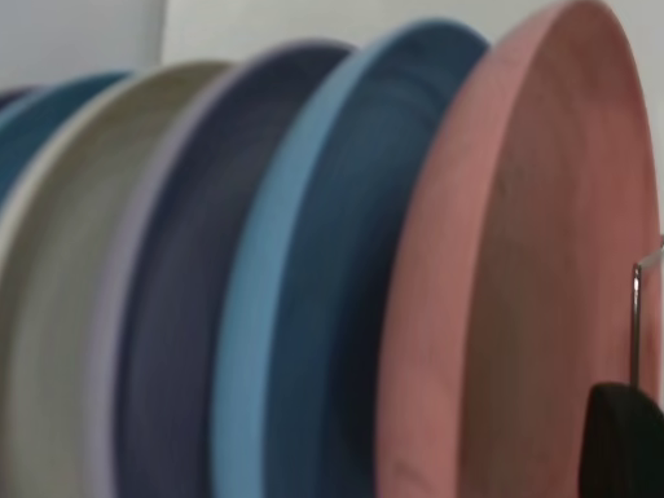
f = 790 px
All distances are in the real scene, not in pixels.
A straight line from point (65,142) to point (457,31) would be 11.3 centimetres long.
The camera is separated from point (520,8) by 34.7 centimetres.
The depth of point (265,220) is 17.3 centimetres.
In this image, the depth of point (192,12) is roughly 43.3 centimetres.
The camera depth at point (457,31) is 22.4 centimetres.
